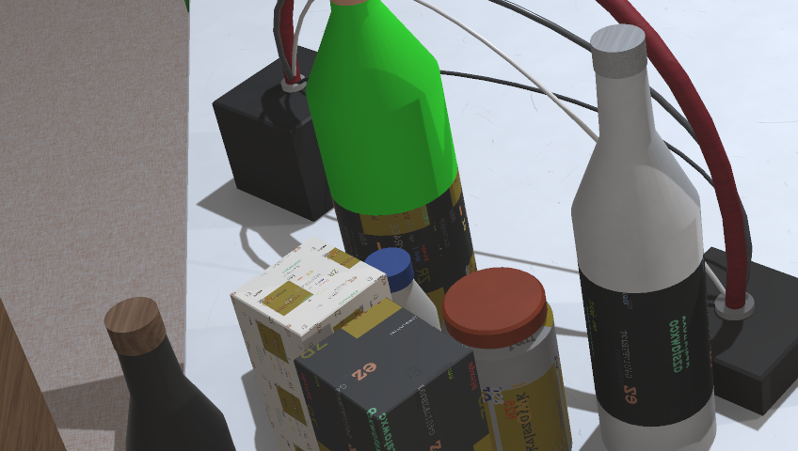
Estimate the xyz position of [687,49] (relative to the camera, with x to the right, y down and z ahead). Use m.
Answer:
(0.264, -0.162, 1.375)

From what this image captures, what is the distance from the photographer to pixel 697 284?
897 millimetres

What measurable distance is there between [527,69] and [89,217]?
4.634 feet

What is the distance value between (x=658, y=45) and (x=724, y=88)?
40.0cm

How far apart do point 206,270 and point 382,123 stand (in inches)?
13.52

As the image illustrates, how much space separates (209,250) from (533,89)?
1.046 ft

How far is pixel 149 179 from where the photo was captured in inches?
106.35

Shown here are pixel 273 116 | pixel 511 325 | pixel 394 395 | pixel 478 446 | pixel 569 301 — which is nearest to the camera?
pixel 394 395

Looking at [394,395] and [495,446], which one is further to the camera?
[495,446]

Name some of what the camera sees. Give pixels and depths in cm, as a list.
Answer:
- jar [512, 357]: 90.8 cm

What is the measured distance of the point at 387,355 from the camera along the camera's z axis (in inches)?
31.67

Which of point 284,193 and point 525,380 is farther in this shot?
point 284,193

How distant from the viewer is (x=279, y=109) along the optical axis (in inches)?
48.59

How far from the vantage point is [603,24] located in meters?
1.44

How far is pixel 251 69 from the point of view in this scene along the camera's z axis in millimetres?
1490

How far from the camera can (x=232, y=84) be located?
1472mm

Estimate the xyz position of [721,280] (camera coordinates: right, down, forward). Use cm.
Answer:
(22.6, 3.9, 105.4)

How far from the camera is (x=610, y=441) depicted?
3.213 feet
